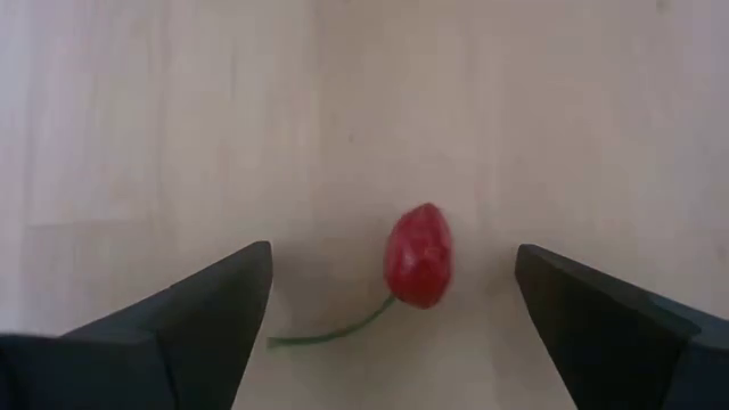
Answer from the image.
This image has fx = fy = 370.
The point at (650, 310) appears at a camera distance of 64 millimetres.
The distance from the point at (650, 310) to the point at (459, 153) is 66 millimetres.
From the lens, the point at (468, 104) is about 119 millimetres away.
From the lens, the point at (80, 289) is about 115 millimetres away.
The point at (674, 125) sits 117 millimetres from the camera.
The depth of the point at (459, 153) is 117 millimetres.
The segment joining the point at (173, 227) and the point at (51, 331) has a length of 49 millimetres.
